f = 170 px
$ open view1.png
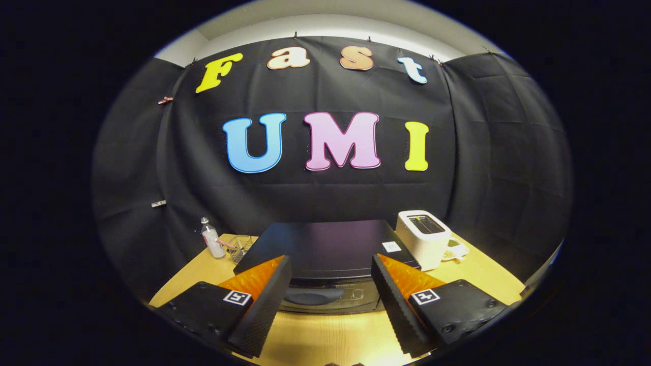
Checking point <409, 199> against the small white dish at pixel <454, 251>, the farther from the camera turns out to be point <409, 199>.
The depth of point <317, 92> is 69cm.
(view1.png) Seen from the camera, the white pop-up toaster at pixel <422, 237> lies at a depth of 36cm.
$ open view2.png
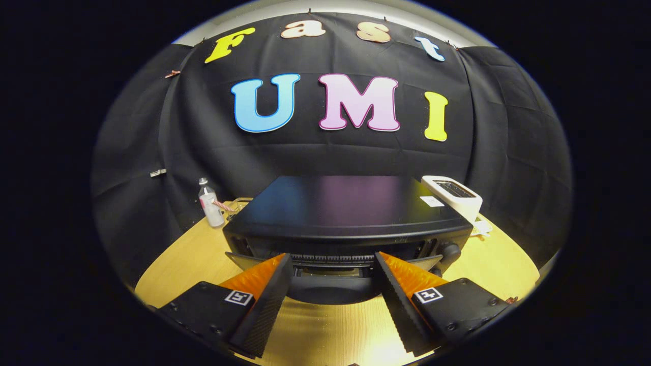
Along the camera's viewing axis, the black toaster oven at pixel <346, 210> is 21cm out.
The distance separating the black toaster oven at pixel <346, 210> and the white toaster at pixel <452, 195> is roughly 28cm.
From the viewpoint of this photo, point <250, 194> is 72cm away.
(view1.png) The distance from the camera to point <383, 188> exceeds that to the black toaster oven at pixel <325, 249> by 50cm.
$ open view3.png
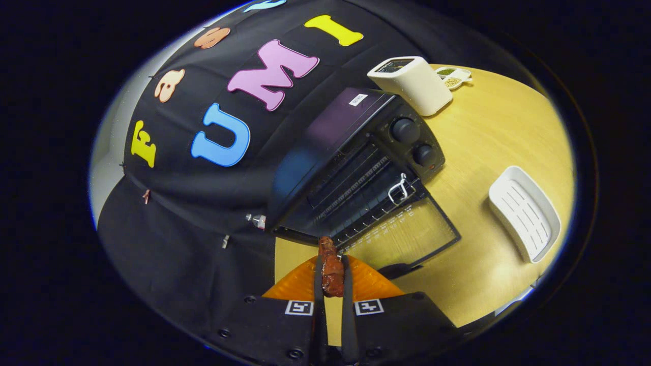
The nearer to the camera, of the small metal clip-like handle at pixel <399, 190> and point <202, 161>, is the small metal clip-like handle at pixel <399, 190>.
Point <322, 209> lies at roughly 41cm from the camera.
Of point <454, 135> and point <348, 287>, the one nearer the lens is point <348, 287>.
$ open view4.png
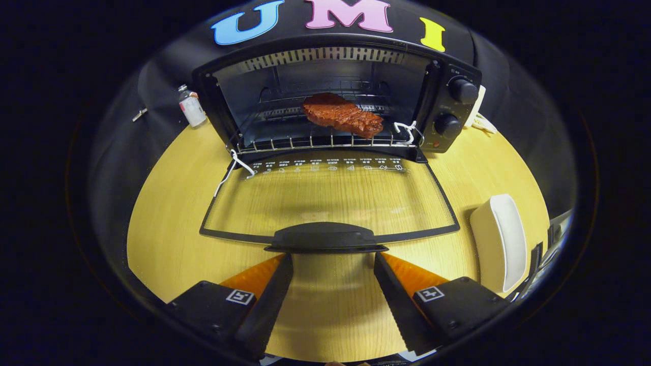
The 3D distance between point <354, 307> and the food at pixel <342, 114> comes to 22cm.
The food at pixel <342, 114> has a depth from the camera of 16cm.
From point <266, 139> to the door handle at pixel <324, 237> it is 18cm.
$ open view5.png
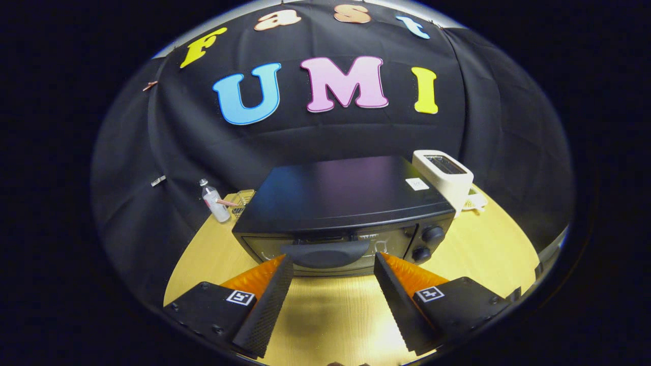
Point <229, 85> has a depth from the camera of 52cm.
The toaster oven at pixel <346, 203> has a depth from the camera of 21cm.
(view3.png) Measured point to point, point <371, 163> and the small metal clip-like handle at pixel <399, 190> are 11cm apart.
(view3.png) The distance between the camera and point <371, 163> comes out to 34cm.
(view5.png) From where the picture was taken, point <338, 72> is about 57cm away.
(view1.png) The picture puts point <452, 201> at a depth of 88cm.
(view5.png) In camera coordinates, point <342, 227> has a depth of 18cm.
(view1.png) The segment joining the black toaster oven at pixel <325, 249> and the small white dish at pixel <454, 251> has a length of 46cm.
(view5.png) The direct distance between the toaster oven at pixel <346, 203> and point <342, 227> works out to 5cm.
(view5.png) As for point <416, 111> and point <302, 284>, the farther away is point <416, 111>.
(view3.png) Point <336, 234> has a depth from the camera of 36cm.
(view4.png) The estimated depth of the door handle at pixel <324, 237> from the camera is 14cm.
